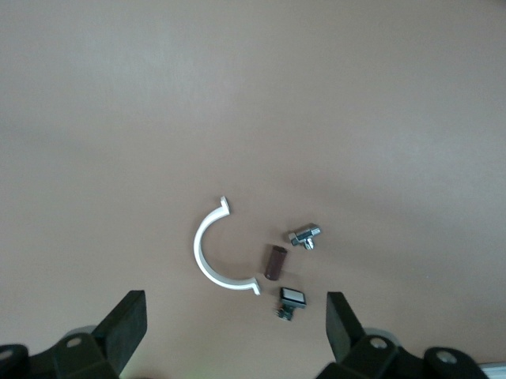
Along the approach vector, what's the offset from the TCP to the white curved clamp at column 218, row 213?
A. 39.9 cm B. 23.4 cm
A. 39.9 cm
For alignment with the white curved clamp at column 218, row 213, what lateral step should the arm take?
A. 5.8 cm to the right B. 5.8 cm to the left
B. 5.8 cm to the left
